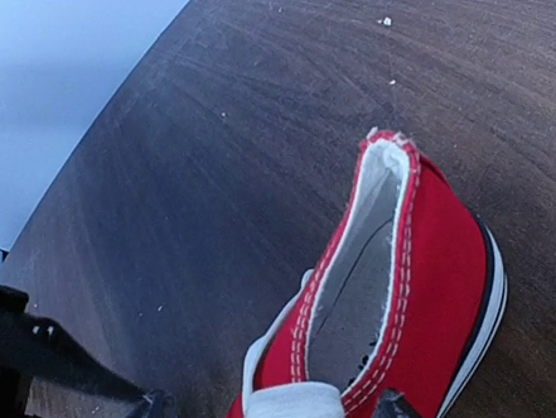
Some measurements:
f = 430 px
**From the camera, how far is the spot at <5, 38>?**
about 46.7 centimeters

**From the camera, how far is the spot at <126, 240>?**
about 33.5 centimeters

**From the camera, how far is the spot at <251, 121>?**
about 29.6 centimeters

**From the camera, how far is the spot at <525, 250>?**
about 14.6 centimeters

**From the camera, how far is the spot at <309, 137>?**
about 25.1 centimeters

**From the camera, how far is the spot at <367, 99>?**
about 23.4 centimeters

